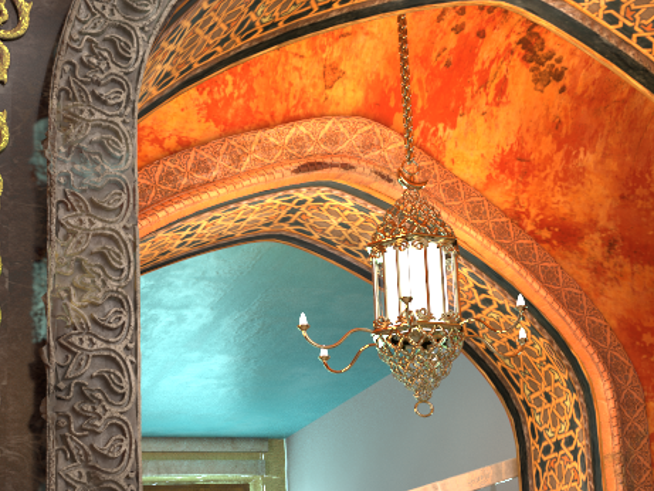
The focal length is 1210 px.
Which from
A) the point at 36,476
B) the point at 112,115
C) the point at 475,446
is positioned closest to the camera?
the point at 36,476

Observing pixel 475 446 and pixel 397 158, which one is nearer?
pixel 397 158

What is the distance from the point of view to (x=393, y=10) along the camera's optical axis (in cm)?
540

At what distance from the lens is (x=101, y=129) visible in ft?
11.3

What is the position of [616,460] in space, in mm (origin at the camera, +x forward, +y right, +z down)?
(7420, 1807, 1342)

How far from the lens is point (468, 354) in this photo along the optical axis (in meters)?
8.66

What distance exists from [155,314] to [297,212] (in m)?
2.53

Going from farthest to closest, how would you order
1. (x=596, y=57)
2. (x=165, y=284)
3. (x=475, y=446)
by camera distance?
(x=475, y=446)
(x=165, y=284)
(x=596, y=57)

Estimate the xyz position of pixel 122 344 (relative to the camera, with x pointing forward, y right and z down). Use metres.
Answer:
(3.24, -0.49, 0.25)

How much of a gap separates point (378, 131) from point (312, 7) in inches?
100

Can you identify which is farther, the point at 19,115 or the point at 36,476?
the point at 19,115

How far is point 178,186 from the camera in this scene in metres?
7.07

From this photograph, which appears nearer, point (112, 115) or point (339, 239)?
point (112, 115)

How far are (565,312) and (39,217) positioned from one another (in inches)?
189

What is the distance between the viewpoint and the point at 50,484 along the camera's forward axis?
3073 millimetres

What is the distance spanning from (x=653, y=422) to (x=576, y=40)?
3044 millimetres

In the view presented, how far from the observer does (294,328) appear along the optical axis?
1066cm

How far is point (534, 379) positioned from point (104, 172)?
17.5 feet

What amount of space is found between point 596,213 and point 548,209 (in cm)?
38

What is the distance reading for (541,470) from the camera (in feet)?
27.0

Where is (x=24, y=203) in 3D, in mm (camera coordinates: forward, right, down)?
(3399, -740, -92)

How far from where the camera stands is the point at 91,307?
3.26 meters

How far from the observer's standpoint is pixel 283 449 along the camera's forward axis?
15.0 metres
